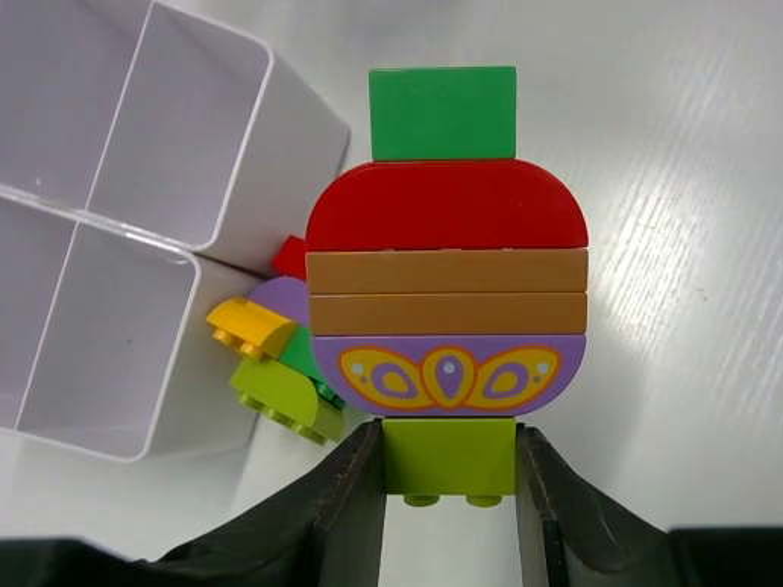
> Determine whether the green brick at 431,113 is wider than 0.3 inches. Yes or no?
Yes
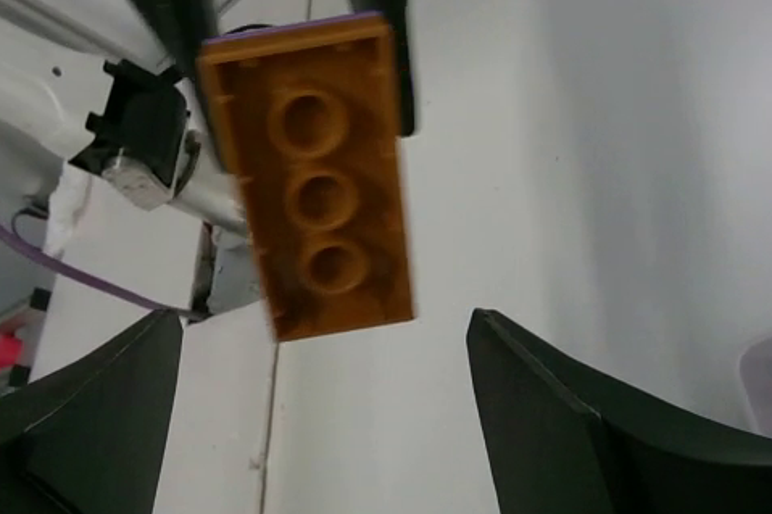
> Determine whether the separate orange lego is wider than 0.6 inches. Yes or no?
Yes
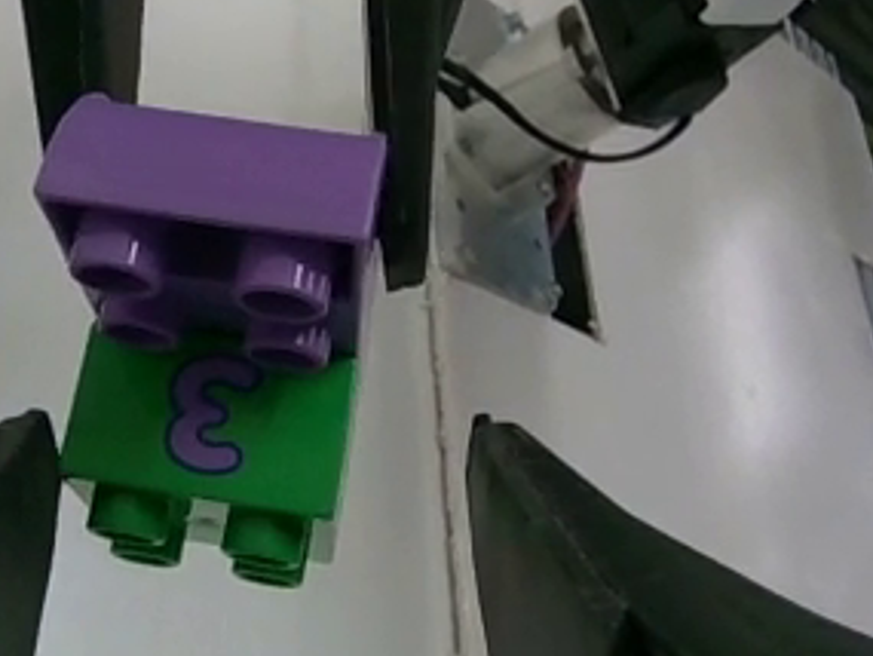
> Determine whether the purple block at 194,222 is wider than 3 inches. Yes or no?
No
